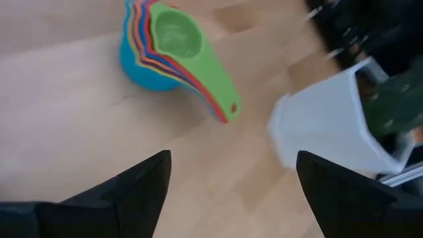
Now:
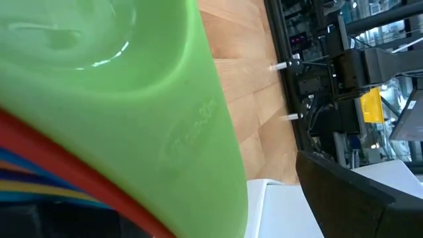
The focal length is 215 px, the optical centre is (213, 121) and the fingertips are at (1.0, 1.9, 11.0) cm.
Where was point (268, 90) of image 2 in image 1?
[298, 39]
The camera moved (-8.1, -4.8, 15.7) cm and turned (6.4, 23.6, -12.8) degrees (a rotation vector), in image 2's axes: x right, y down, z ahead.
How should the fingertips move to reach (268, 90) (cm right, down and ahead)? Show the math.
Same point in image 1: (298, 39)
Lens distortion: small
With the camera's turn undone = (298, 39) rotated by (-6.4, -23.6, 12.8) degrees = (216, 80)
Parallax in x = 216 - 268 = -52 px
Pixels from centre = 216 - 213 = 3 px
Depth = (focal length * move right - pixels from centre * move ahead) / parallax = (215 * (-8.1) - 3 * 15.7) / (-52) = (-1741.5 - 47.1) / (-52) = -1788.6 / (-52) = 34.4 cm
Right of the camera = (x - centre x) * depth / focal length = (268 - 213) * 34.4 / 215 = 8.8 cm
Down from the camera = (y - centre y) * depth / focal length = (90 - 121) * 34.4 / 215 = -5.0 cm
Offset = (right, down, depth) - fingertips = (8.8, -5.0, 34.4) - (1.0, 1.9, 11.0) = (7.8, -6.9, 23.4) cm
If I closed now, would that point be between the fingertips? no
